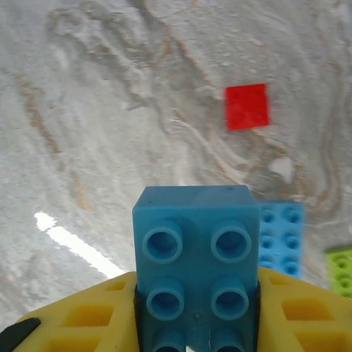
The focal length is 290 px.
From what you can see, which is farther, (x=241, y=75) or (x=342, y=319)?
(x=241, y=75)

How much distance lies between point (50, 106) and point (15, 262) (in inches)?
5.32

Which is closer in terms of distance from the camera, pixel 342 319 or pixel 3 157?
pixel 342 319

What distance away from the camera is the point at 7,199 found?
0.25 metres

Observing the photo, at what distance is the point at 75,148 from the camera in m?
0.24

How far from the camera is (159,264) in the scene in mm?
73

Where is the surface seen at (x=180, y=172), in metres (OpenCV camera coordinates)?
(0.004, -0.003, 0.235)

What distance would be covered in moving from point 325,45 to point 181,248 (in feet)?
0.76

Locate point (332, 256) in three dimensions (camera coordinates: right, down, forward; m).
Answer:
(0.126, 0.065, 0.221)

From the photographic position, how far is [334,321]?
0.199 ft

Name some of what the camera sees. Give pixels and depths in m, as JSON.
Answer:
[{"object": "light blue brick", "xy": [196, 252], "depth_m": 0.071}, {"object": "red brick", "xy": [246, 106], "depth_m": 0.210}, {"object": "lime brick", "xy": [351, 273], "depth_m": 0.219}]

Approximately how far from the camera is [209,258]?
0.234 ft

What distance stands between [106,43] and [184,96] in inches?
3.02

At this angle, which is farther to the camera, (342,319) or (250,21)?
(250,21)

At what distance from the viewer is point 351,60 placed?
0.727 feet

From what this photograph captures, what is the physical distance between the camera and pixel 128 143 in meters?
0.24

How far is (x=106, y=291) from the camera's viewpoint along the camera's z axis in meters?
0.08

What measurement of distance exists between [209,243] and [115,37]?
0.21 metres
